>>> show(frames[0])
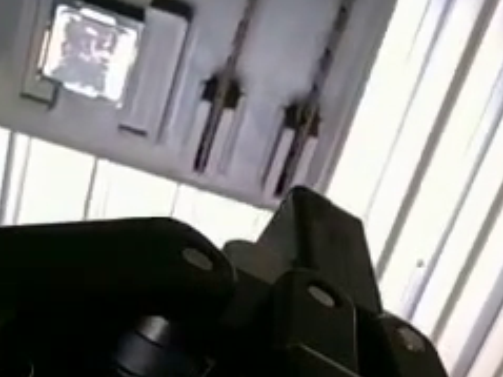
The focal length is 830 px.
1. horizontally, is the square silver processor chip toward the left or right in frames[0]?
left
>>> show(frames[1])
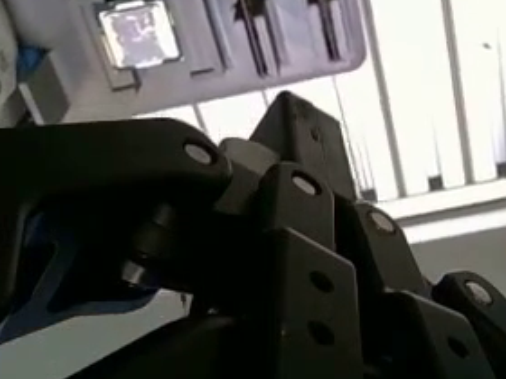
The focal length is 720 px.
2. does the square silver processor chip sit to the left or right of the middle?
left
